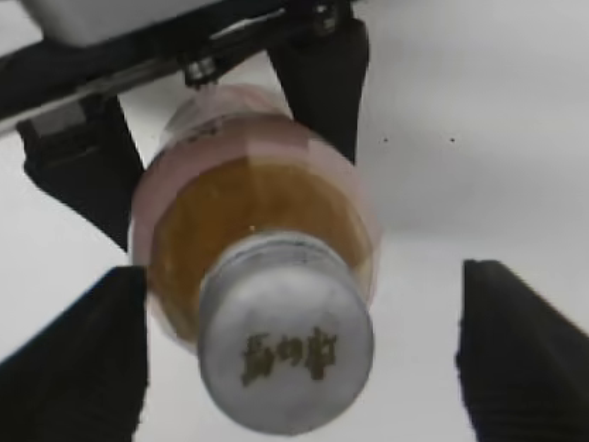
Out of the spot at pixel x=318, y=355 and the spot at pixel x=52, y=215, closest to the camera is the spot at pixel x=318, y=355.
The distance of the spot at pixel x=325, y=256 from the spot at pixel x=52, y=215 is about twenty-four centimetres.
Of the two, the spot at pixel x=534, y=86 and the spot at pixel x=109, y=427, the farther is the spot at pixel x=534, y=86.
